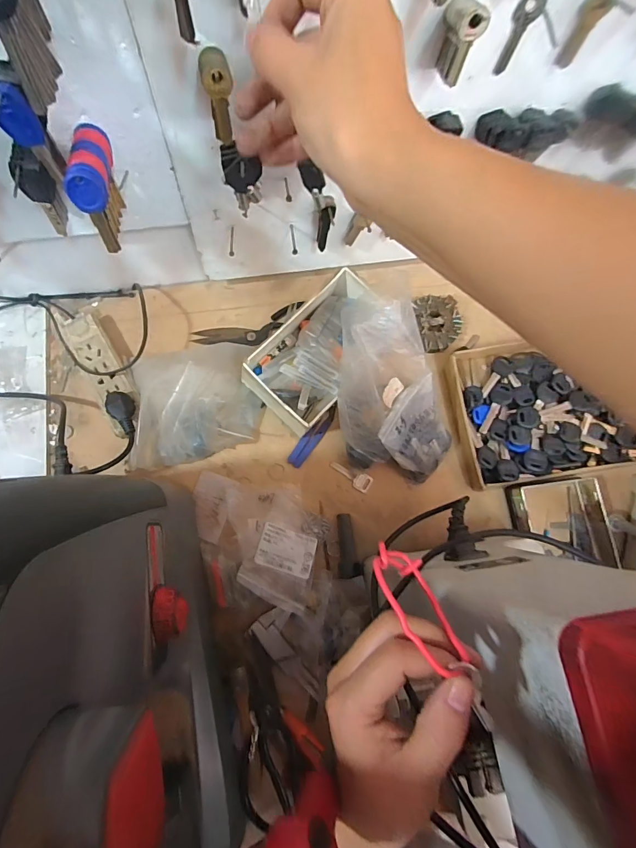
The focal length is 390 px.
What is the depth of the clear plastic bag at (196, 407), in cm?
49.9
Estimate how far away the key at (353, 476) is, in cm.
51.9
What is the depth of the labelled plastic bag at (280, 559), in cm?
47.9
